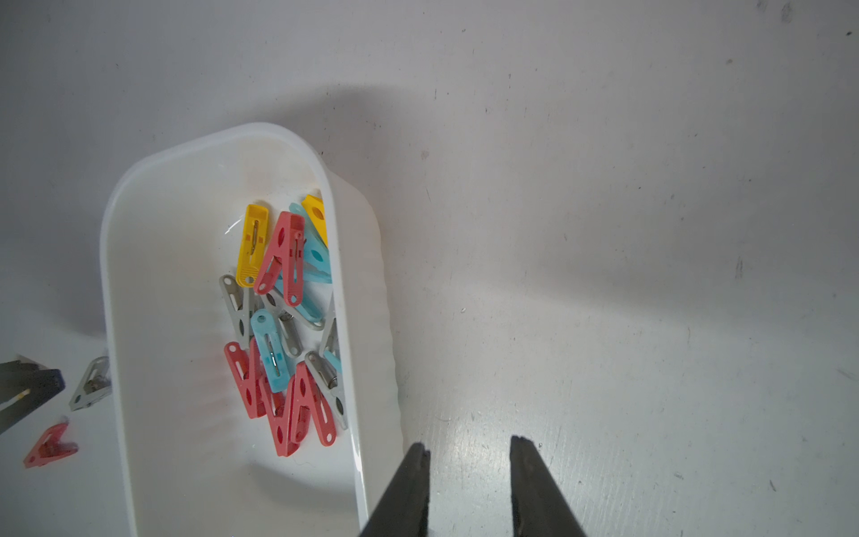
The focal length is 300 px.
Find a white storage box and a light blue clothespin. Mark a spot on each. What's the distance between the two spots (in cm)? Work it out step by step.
White storage box: pixel (210, 482), depth ≈ 20.5 cm
Light blue clothespin: pixel (278, 368), depth ≈ 20.5 cm
Gap in the image plane ≈ 8.7 cm
Depth gap = 20.5 − 20.5 = 0.0 cm
Distance = √(gap in the image plane² + depth gap²) = √(8.7² + 0.0²) = 8.7 cm
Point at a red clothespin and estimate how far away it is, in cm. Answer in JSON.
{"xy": [284, 250], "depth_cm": 19.4}
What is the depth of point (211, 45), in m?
0.228
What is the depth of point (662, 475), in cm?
16.1
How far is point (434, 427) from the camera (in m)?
0.191
